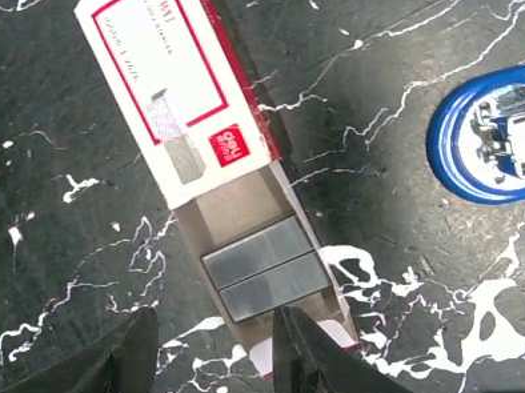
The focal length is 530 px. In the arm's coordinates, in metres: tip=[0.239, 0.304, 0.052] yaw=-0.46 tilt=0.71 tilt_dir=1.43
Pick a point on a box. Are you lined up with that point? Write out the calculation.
Box: pixel (152, 25)
Where the gripper would land, going straight down: (237, 293)
Gap right in the picture ~ -0.024 m
Gap up in the picture ~ 0.082 m
Picture right, in the arm's axes = (cos(yaw), sin(yaw)) = (cos(-0.46), sin(-0.46)) = (0.896, -0.444)
Picture up, in the arm's axes = (-sin(yaw), cos(yaw)) = (0.444, 0.896)
Move = gap right * picture right + gap up * picture up = -0.024 * (0.896, -0.444) + 0.082 * (0.444, 0.896) = (0.015, 0.084) m
Target = tip + move = (0.239, 0.304) + (0.015, 0.084) = (0.254, 0.388) m
Length of the move = sqrt(0.015**2 + 0.084**2) = 0.085 m
Lined up (within 0.02 m)? 0.085 >= 0.02, so no
